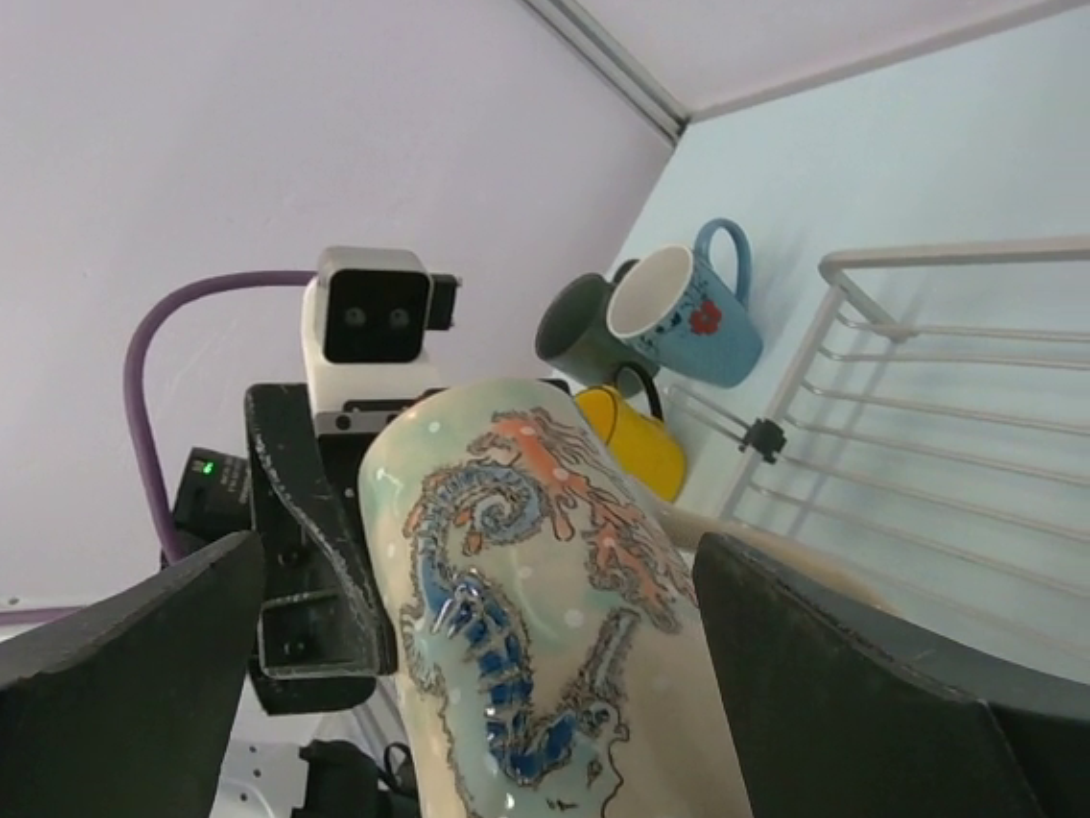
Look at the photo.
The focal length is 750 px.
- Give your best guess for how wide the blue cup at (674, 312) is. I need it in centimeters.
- Roughly 10.5 cm
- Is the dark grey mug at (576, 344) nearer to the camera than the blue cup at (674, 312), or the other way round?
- The blue cup
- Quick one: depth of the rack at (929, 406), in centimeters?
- Roughly 44.0 cm
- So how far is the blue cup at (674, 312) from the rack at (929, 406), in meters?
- Roughly 0.170 m
